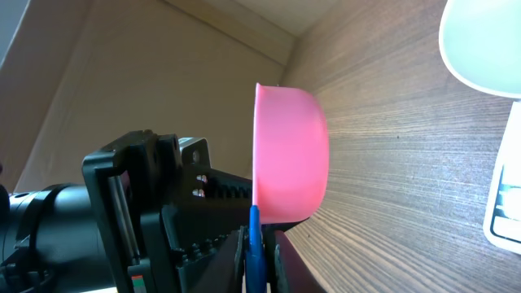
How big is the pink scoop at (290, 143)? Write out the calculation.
Physical span ≈ 6.1 cm
Opposite edges: (289, 221), (292, 89)
Span in pixels = sqrt((292 - 289)^2 + (221 - 89)^2) = 132 px
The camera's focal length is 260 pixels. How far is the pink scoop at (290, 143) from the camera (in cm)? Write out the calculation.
Distance from the camera = focal length * physical span / span in pixels = 260 * 6.1 / 132 = 12.0 cm
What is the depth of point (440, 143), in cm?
27.0
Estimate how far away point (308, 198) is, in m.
0.113
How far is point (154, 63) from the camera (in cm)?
77.6
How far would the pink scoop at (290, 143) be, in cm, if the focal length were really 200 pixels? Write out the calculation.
Distance from the camera = focal length * physical span / span in pixels = 200 * 6.1 / 132 = 9.2 cm
